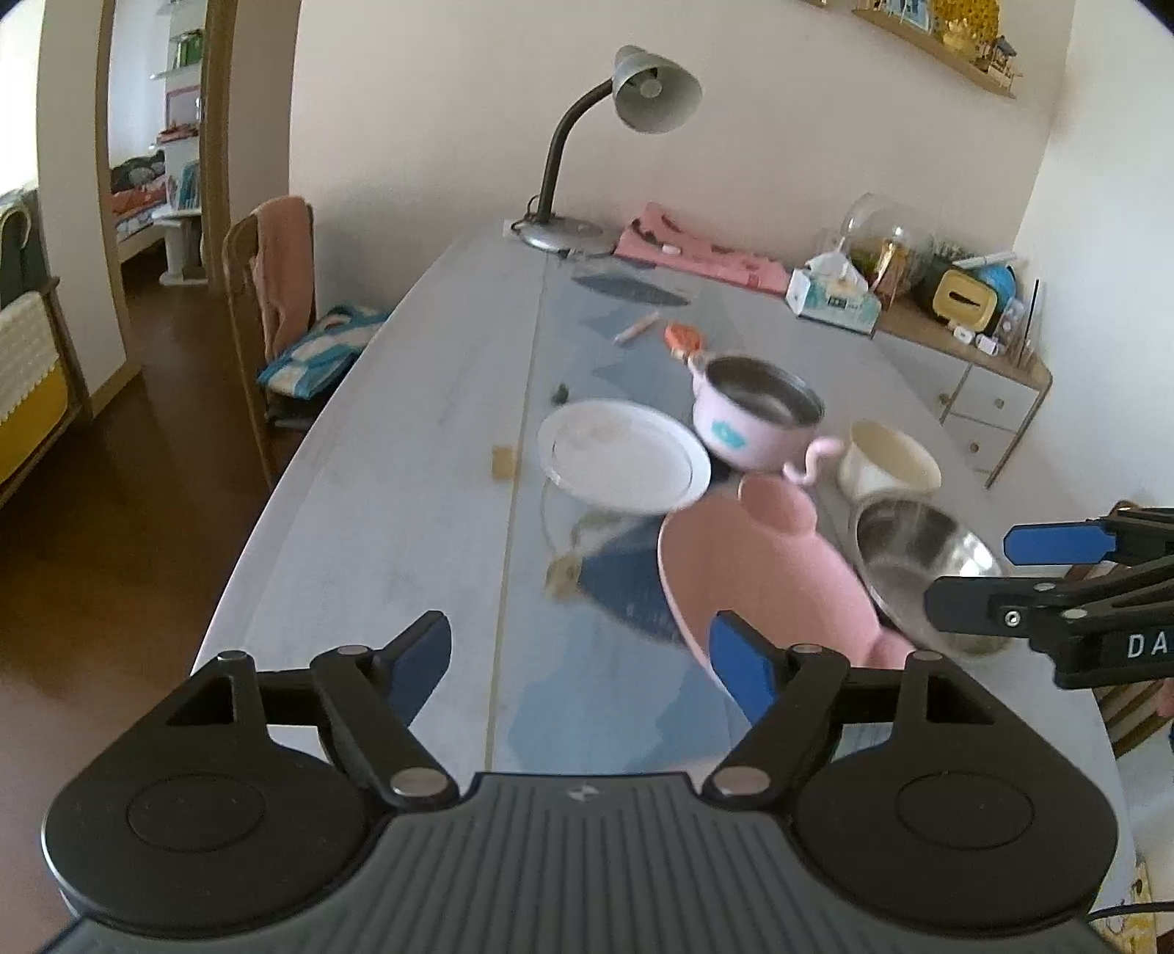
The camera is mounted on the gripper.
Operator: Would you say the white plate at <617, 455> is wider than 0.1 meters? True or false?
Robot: true
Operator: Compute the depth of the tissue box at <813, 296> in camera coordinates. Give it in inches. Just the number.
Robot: 35
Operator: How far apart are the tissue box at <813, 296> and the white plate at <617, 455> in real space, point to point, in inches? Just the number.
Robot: 25
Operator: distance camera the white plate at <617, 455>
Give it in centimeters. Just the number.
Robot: 50
